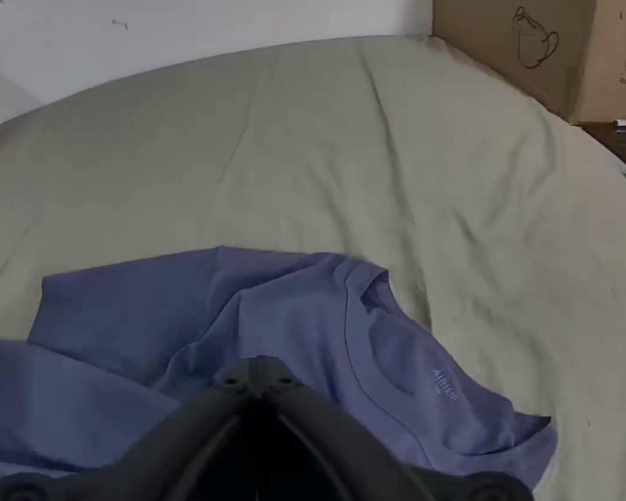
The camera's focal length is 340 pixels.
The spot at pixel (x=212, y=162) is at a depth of 431 millimetres.
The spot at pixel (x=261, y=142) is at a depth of 457 millimetres.
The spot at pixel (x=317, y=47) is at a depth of 780 millimetres.
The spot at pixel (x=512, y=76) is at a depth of 617 millimetres.
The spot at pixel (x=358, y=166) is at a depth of 404 millimetres.
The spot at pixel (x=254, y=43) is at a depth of 832 millimetres.
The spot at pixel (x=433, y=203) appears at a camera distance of 356 millimetres.
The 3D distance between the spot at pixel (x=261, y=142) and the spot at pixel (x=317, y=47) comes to 502 millimetres.
